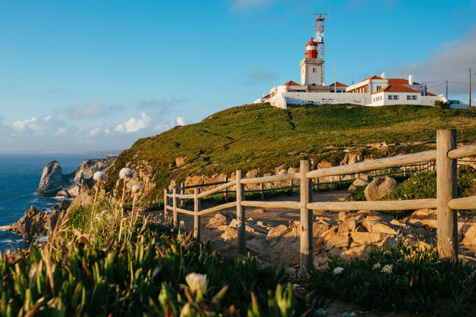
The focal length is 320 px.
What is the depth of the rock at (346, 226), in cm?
560.5
